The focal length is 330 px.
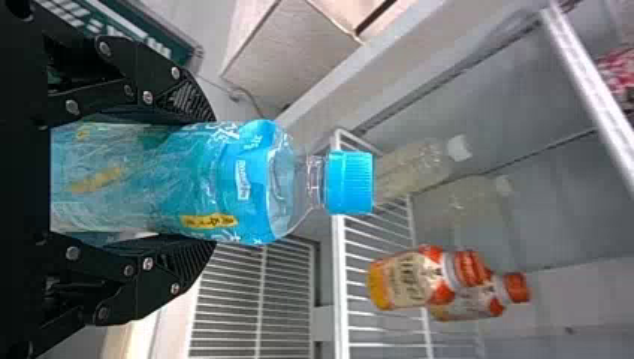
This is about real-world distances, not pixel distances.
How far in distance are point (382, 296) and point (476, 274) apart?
112 mm

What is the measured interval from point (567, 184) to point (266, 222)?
58.3 centimetres

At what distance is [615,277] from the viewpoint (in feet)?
1.494

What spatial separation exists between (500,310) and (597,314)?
167 mm

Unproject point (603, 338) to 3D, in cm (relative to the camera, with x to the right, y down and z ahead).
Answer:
(39.1, 22.3, 44.9)

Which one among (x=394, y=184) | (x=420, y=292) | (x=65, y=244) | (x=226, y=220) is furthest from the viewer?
(x=394, y=184)

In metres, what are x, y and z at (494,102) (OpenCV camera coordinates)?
(0.242, -0.107, 0.455)

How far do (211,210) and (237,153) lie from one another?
0.027 meters

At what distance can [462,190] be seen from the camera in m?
0.497

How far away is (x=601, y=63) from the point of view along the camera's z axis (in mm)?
301

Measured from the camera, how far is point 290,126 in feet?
1.650

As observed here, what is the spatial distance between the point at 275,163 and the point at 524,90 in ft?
1.394

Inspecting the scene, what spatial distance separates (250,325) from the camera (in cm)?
76.8

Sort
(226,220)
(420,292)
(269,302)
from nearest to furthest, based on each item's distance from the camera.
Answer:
(226,220) < (420,292) < (269,302)

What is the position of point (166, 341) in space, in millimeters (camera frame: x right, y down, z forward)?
(-307, 324, 637)

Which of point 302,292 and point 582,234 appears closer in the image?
point 582,234

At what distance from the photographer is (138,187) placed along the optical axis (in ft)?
0.495

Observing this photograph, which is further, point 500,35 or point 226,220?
point 500,35

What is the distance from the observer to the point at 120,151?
15.5 cm

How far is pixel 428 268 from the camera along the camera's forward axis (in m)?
0.349

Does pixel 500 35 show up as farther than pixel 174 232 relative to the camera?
Yes

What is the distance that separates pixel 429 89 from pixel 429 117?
0.061 meters

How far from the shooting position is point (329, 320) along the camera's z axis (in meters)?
0.845
